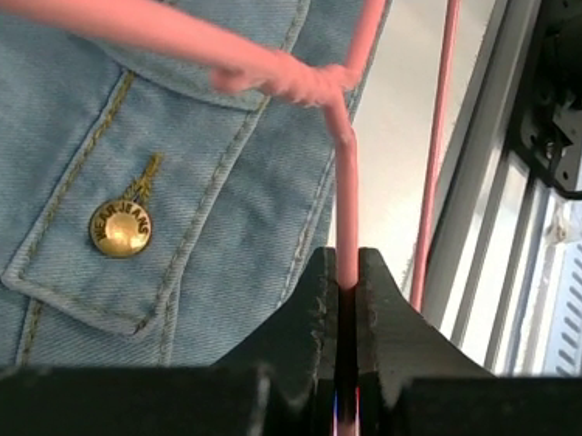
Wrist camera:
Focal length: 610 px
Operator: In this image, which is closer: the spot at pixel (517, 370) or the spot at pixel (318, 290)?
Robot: the spot at pixel (318, 290)
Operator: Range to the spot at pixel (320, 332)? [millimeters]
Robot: 94 mm
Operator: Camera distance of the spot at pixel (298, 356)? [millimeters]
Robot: 85 mm
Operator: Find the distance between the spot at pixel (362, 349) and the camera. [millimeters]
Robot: 88 mm
